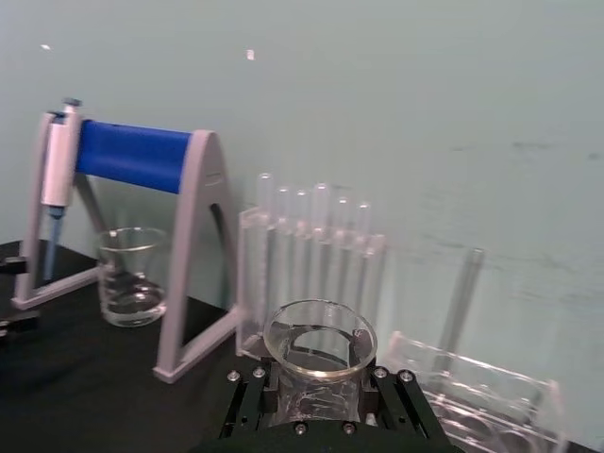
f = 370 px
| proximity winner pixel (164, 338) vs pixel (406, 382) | Pixel (406, 382). |
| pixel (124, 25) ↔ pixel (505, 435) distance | 67.8 cm. |
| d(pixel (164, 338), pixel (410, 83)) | 36.9 cm. |
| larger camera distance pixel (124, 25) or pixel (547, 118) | Pixel (124, 25). |
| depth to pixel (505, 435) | 35.7 cm. |
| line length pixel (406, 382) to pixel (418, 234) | 27.2 cm. |
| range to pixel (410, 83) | 35.7 cm. |
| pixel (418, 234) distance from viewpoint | 39.1 cm. |
